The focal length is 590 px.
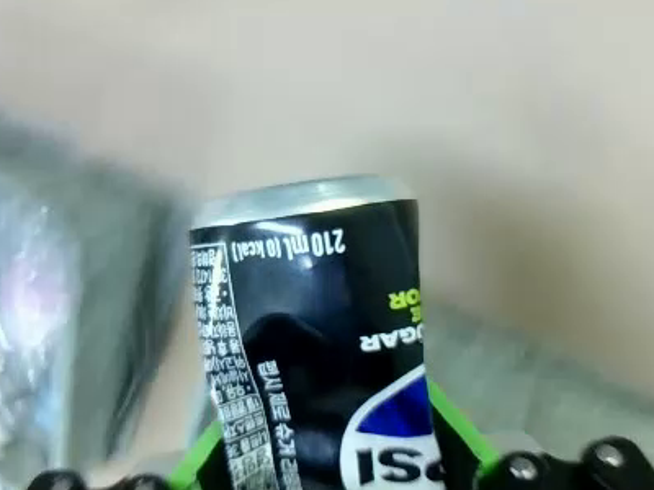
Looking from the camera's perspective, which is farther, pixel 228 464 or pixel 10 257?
pixel 10 257

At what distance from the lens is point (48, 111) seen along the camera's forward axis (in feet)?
1.244

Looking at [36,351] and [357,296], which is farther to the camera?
[36,351]

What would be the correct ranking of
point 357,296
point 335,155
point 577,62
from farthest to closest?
point 335,155, point 577,62, point 357,296

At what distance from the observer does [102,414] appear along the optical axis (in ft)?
1.129

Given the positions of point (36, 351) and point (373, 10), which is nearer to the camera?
point (373, 10)

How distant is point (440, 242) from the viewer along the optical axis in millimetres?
313

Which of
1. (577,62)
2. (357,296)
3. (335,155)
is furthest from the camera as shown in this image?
(335,155)

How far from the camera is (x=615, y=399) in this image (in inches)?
11.28

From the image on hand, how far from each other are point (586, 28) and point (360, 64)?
0.399ft

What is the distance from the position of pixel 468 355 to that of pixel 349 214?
0.214 m

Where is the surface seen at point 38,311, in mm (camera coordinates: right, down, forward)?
(-179, 40, 340)

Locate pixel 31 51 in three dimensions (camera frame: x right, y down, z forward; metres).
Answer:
(-0.210, -0.140, 0.377)

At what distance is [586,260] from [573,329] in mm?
37

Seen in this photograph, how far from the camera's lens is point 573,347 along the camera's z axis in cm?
29.8

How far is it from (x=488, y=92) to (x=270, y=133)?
0.401ft

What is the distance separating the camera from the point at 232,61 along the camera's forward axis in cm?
33.3

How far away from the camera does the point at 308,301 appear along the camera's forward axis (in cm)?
10.5

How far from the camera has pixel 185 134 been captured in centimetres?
34.9

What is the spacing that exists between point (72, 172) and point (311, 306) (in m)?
0.290

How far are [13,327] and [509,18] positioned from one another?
35.4cm

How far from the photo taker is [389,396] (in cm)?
10.8

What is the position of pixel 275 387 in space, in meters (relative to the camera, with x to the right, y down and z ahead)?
(-0.010, 0.027, 0.110)
